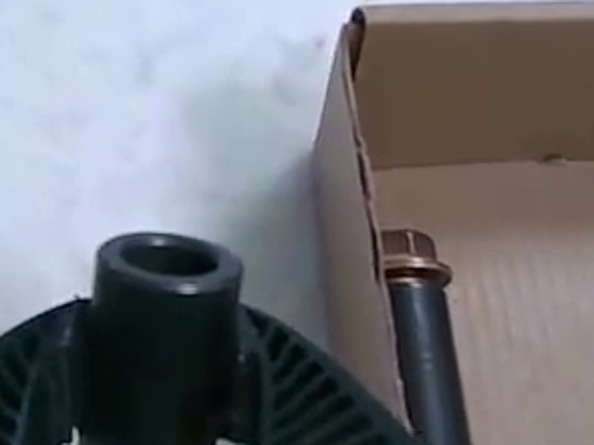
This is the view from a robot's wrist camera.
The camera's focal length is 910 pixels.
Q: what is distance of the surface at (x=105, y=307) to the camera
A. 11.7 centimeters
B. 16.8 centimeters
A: A
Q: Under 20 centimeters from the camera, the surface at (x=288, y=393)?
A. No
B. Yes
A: B
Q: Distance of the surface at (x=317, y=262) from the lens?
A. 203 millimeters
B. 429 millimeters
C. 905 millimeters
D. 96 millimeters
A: A
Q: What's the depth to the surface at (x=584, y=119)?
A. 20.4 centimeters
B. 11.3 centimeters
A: A
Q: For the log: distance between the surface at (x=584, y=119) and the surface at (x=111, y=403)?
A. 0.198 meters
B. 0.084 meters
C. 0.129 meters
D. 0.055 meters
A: C
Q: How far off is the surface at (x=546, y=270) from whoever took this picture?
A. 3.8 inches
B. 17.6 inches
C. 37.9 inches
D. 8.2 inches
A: D
